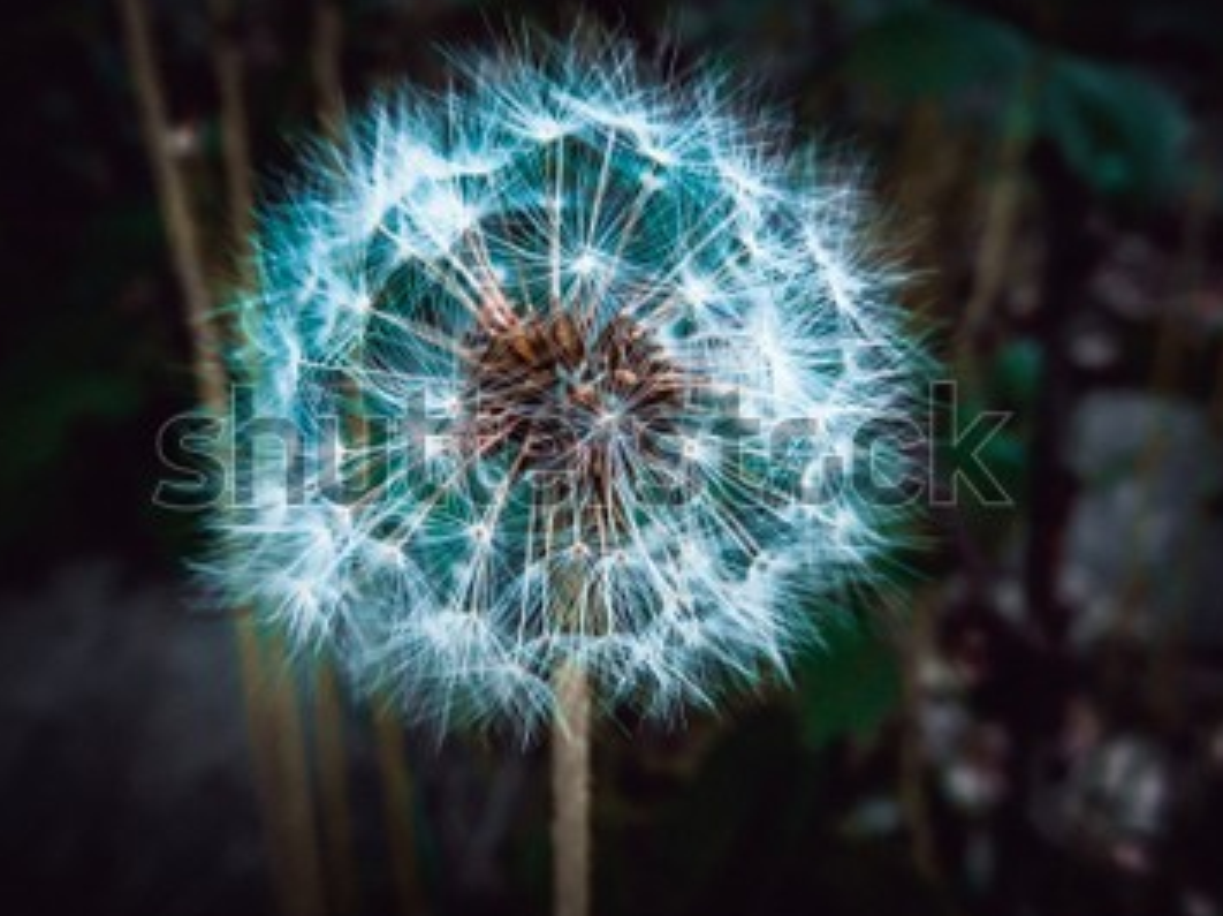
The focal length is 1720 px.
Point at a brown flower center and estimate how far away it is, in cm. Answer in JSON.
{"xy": [571, 399], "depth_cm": 11.2}
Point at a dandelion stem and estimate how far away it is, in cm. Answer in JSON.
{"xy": [571, 845], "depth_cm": 11.4}
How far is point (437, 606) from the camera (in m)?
0.12
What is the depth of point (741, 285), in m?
0.12
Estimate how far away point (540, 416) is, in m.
0.11
